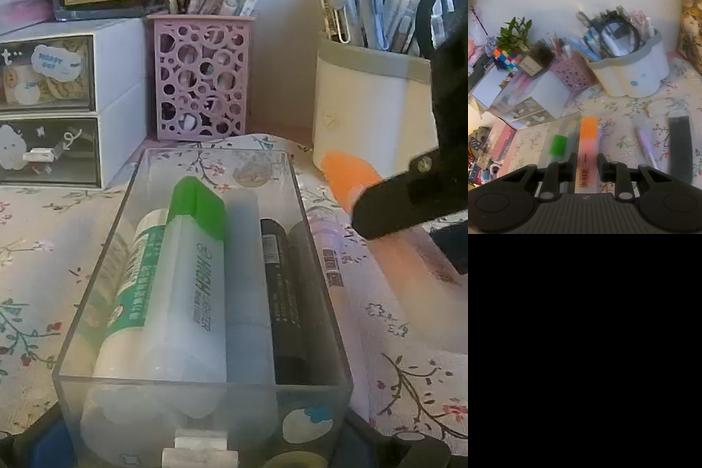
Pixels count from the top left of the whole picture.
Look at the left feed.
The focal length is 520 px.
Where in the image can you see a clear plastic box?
(96, 271)

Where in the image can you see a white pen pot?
(366, 105)

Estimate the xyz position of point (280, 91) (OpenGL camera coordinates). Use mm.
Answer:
(39, 119, -417)

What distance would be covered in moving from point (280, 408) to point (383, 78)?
22.9cm

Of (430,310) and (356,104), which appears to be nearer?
(430,310)

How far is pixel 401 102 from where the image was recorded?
0.931 feet

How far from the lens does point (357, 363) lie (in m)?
0.184

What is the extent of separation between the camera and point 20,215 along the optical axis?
0.887ft

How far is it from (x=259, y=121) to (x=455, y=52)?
0.331 metres

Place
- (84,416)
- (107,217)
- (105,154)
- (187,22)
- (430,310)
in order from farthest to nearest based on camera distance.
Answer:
1. (187,22)
2. (105,154)
3. (107,217)
4. (430,310)
5. (84,416)

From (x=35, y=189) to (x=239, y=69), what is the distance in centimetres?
16.4

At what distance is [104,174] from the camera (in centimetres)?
30.1

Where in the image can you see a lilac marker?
(328, 257)

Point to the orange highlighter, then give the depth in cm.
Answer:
(415, 278), 14.2 cm

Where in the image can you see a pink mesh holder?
[204, 84]

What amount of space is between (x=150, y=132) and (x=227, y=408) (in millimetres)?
315

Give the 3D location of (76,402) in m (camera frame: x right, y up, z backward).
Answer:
(-0.034, -0.036, -0.104)

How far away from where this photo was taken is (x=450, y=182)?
0.126 m

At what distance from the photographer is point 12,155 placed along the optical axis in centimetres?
29.6

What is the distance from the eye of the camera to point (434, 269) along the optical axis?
0.143m

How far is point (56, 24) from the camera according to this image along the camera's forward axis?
31.2 cm

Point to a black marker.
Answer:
(280,298)

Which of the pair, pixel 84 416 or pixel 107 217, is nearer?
pixel 84 416
